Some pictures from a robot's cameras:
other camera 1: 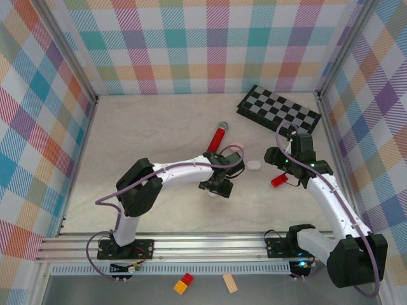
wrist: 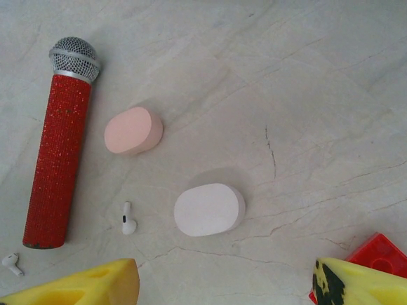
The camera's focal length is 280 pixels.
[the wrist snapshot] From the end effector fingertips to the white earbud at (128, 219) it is 202 millimeters.
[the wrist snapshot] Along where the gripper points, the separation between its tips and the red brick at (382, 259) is 62 millimeters.
